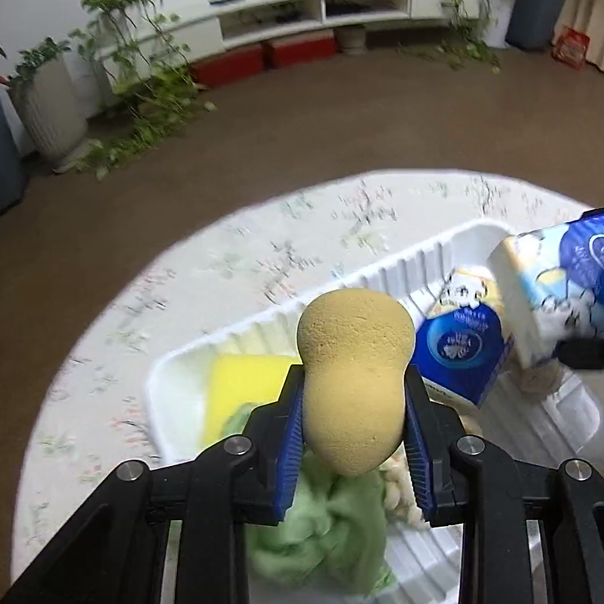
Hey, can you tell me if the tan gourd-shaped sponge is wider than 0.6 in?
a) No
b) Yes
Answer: b)
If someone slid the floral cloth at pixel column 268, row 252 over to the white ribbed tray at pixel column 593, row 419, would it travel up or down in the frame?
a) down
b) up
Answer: a)
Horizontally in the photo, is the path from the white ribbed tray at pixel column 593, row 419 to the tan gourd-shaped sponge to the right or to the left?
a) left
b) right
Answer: a)
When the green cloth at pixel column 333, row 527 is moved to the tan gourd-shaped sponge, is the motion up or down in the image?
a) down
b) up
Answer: b)
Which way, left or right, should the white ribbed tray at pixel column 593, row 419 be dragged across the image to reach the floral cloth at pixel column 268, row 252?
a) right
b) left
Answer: b)
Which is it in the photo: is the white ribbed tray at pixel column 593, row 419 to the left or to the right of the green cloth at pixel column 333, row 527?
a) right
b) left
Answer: a)
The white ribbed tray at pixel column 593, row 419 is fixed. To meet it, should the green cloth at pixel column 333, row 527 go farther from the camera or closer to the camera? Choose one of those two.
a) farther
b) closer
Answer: a)
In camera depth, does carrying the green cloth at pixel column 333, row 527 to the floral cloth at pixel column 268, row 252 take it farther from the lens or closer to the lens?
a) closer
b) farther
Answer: b)
